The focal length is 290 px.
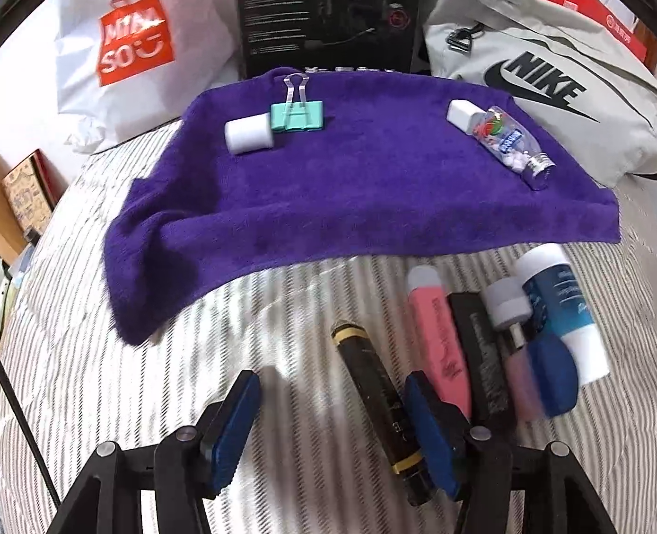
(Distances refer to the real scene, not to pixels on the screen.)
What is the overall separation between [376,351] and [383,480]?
5.8 cm

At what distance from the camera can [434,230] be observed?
0.462ft

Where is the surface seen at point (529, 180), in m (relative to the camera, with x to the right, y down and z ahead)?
(0.164, -0.077, 0.191)

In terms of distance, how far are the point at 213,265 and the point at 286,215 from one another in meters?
0.047

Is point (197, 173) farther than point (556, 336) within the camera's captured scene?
Yes

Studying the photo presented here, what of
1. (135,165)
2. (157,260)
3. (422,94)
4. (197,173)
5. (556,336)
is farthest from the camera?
(422,94)

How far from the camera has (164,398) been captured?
11.2cm

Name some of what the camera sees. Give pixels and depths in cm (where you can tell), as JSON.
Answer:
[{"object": "clear pill bottle", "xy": [501, 139]}, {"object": "purple towel", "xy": [359, 201], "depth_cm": 13.0}, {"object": "pink tube", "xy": [437, 333], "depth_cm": 11.9}, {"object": "grey Nike bag", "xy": [548, 83]}, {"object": "white Miniso bag", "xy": [118, 54]}, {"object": "blue-and-white bottle", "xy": [563, 305], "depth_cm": 10.4}]

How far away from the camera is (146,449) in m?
0.062

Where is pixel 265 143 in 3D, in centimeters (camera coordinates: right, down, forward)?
(-4.8, -9.4, 20.4)

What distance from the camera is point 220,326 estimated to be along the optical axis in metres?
0.134

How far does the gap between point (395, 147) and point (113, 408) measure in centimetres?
25.7

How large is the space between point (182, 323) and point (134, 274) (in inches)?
1.55

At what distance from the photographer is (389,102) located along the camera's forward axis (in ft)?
0.856

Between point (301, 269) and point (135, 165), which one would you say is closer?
point (301, 269)

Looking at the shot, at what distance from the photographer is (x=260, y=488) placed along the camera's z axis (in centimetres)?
9.0

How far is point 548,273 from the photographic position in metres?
0.114

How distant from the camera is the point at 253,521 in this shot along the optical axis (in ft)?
0.267
